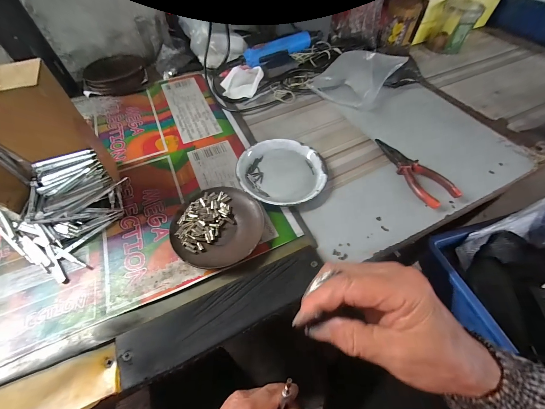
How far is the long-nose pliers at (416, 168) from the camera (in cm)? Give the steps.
Opposite edges: (375, 139), (462, 195)
True size across the view ≈ 16.1 cm
Size in pixels = √((462 − 375)² + (195 − 139)²) = 103 px
Focal length ≈ 240 px
Depth = focal length × true size ÷ size in pixels = 240 × 16.1 ÷ 103 = 37.5 cm
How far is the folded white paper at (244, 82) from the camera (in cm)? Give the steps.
Opposite edges: (220, 82), (259, 82)
True size across the view ≈ 8.2 cm
Size in pixels = 259 − 220 = 39 px
Depth = focal length × true size ÷ size in pixels = 240 × 8.2 ÷ 39 = 50.5 cm
